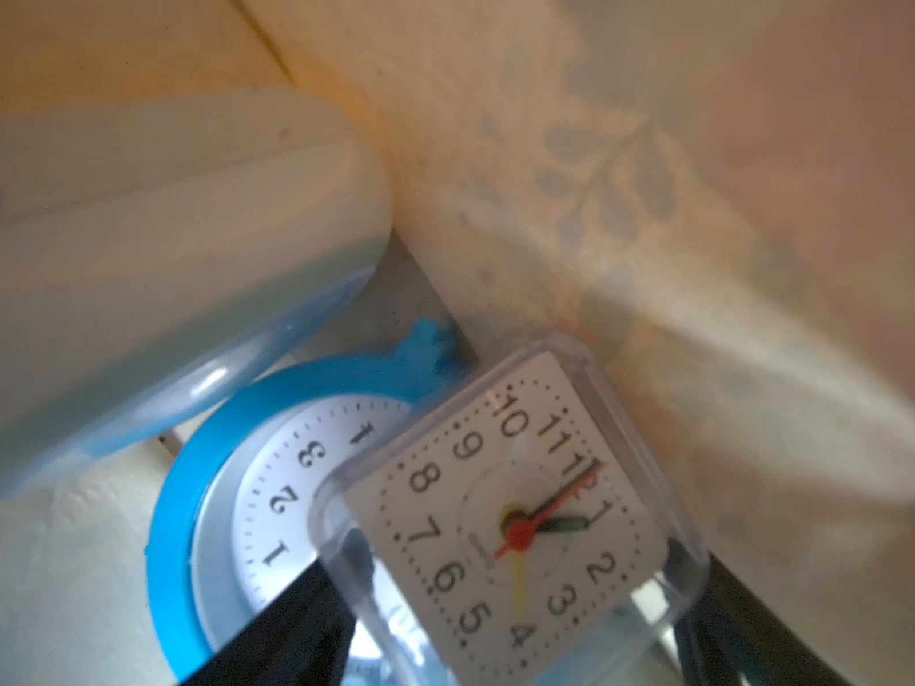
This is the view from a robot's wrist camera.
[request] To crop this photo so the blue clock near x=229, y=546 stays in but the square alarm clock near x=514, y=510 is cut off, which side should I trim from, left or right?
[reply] right
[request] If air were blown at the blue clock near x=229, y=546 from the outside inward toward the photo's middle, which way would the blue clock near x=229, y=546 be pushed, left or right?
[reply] right
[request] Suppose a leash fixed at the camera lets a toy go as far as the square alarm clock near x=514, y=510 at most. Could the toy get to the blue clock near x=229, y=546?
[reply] no
